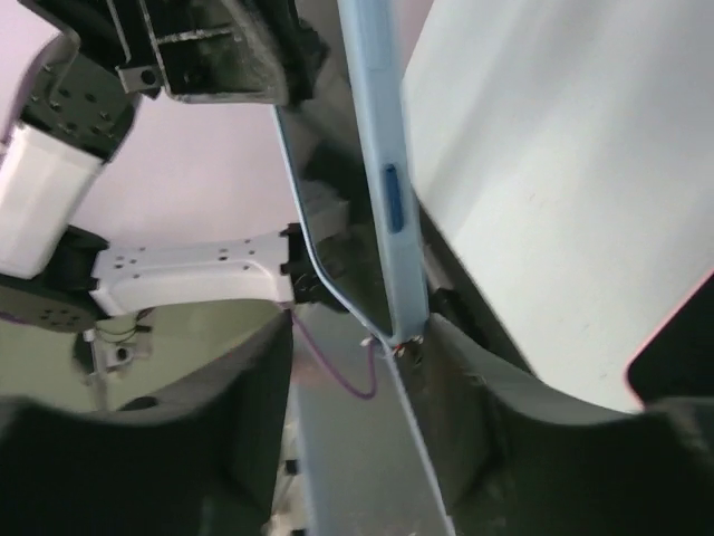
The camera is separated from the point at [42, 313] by 415 mm.
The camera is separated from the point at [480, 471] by 76 mm.
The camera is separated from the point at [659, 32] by 277 mm.
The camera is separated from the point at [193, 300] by 453 mm.
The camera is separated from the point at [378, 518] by 506 mm.
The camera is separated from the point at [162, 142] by 664 mm.
